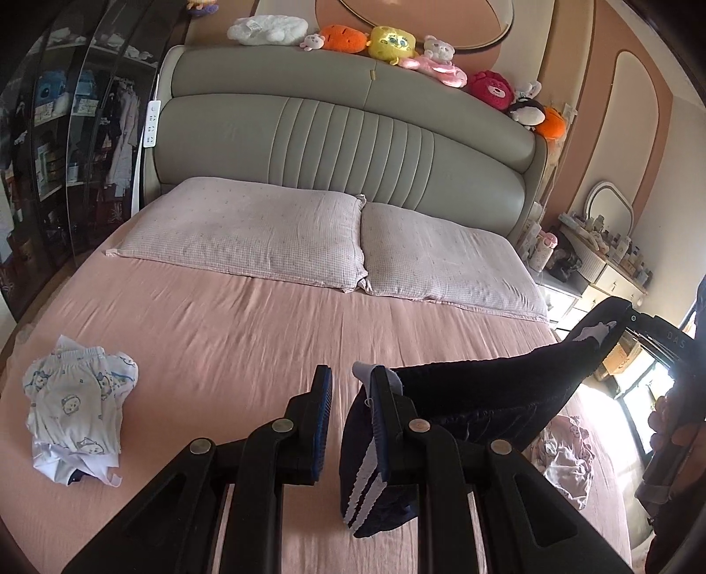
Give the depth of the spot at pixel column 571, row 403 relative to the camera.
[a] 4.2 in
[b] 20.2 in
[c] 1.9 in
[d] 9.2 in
b
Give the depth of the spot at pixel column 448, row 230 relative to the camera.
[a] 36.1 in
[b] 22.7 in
a
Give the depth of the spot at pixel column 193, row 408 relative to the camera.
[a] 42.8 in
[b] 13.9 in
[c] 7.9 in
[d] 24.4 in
b
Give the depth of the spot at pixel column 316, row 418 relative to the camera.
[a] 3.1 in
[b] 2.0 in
a
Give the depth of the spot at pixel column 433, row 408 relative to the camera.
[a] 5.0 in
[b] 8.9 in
a
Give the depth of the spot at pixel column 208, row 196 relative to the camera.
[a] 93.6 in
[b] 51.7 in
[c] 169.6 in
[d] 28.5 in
d
